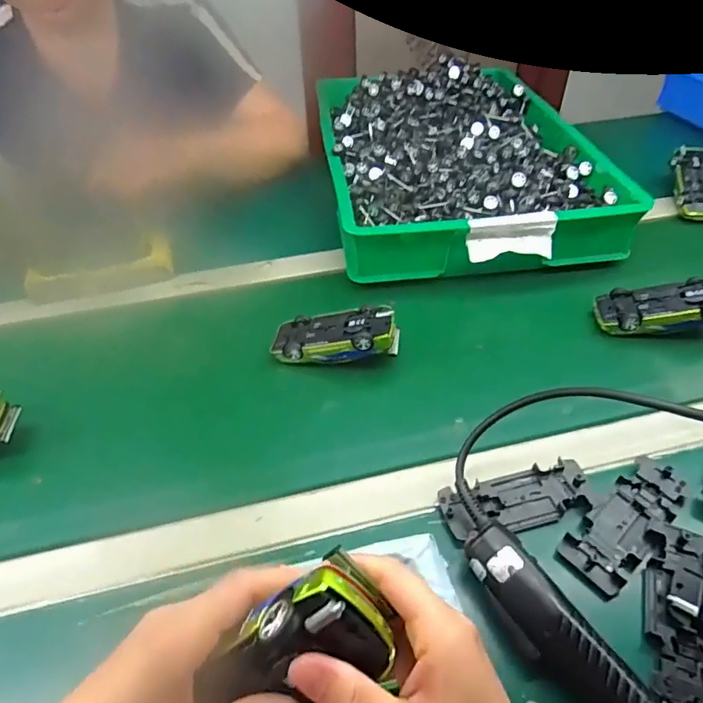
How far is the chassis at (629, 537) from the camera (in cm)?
40.8
